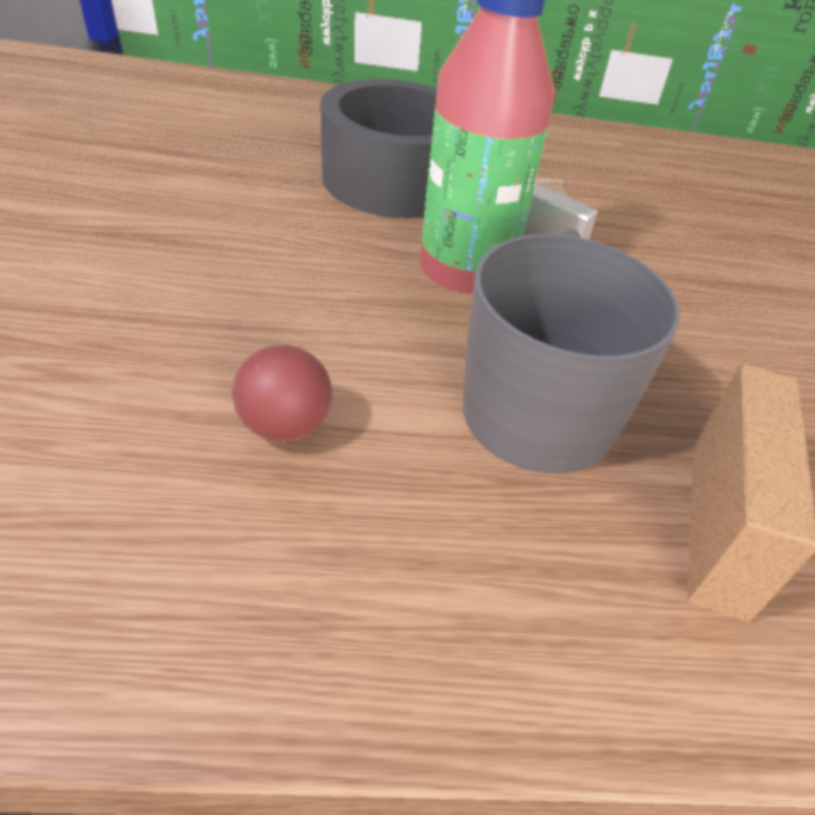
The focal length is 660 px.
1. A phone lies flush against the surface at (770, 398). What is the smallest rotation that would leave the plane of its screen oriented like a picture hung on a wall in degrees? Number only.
90
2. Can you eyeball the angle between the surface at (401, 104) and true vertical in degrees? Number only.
0
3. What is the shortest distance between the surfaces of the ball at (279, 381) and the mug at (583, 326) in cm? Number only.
5.7
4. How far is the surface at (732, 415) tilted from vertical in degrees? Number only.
0
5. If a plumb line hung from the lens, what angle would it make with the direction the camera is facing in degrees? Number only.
44
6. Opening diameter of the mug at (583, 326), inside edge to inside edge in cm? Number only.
7.8
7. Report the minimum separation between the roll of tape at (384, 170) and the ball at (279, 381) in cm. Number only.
16.5
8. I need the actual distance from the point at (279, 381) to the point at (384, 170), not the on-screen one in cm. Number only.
19.5
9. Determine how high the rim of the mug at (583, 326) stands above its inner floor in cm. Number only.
6.8
